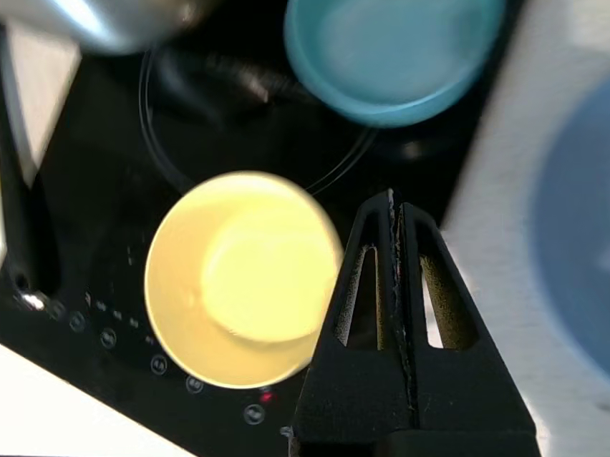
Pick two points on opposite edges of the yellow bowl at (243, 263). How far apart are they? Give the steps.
True span ≈ 12.2 cm
Endpoints: (206, 382), (271, 174)
Span in the image = sqrt((271 - 206)^2 + (382 - 174)^2) = 218 px
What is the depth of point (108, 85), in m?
0.34
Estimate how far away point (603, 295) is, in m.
0.26
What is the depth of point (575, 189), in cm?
26.1
